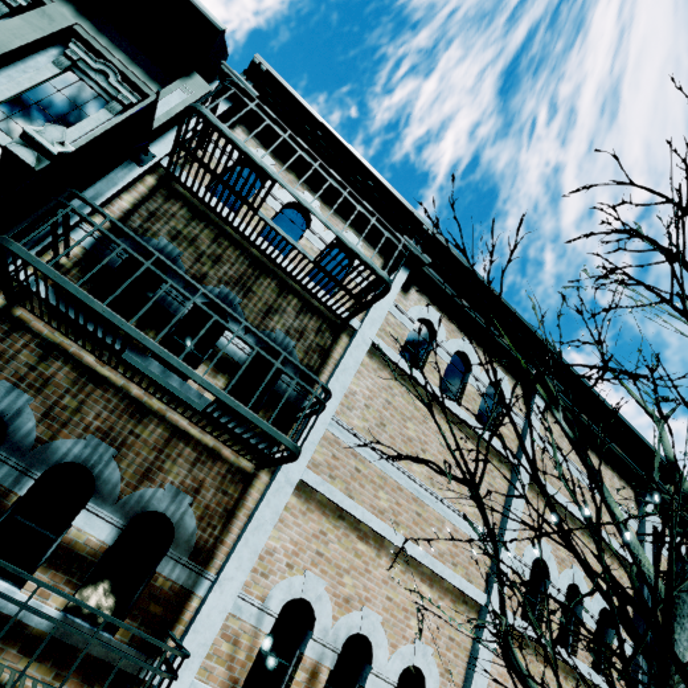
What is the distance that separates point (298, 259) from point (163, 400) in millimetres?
3025

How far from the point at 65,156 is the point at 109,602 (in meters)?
4.53

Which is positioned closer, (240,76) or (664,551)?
(240,76)

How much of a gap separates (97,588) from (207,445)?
177cm

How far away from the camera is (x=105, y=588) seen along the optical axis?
4282mm

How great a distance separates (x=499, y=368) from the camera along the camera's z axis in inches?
338

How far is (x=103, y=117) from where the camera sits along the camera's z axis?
569cm

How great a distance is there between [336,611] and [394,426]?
2.70 metres

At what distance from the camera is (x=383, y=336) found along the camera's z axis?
23.6ft

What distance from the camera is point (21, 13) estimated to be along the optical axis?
18.4ft

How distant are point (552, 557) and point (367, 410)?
4602mm

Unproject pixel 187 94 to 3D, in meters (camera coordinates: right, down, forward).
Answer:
(-2.23, -3.53, 6.14)

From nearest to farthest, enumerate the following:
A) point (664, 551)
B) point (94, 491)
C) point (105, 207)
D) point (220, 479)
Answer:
point (94, 491) → point (220, 479) → point (105, 207) → point (664, 551)

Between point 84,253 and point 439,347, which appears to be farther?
point 439,347

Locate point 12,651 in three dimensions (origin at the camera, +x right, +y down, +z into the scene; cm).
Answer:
(-297, 275, 366)

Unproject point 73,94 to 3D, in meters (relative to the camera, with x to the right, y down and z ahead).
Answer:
(-3.53, -3.24, 5.61)

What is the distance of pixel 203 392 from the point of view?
5307mm

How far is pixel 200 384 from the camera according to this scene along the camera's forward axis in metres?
3.93

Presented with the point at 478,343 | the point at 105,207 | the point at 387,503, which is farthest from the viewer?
the point at 478,343

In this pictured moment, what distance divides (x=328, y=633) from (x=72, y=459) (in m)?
3.64

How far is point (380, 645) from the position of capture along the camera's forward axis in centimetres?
541

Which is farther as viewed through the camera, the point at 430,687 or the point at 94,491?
the point at 430,687

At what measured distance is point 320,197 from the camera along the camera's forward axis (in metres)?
7.49
